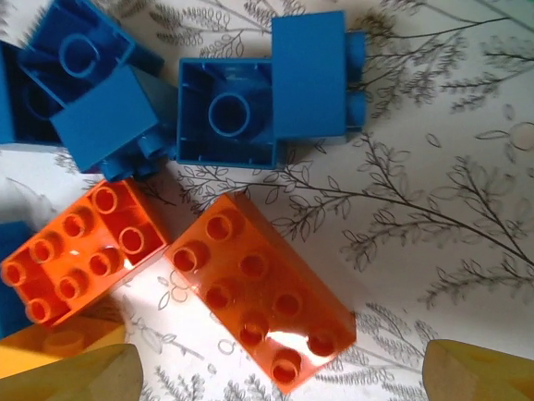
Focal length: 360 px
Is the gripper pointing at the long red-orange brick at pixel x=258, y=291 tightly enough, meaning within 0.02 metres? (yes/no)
Yes.
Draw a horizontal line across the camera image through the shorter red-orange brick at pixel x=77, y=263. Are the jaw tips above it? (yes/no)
No.
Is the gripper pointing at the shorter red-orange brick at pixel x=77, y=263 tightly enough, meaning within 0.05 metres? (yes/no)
No.
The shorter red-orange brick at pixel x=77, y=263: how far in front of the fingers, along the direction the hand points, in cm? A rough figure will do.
4 centimetres.
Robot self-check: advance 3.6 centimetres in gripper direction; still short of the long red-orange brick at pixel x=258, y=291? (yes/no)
No.
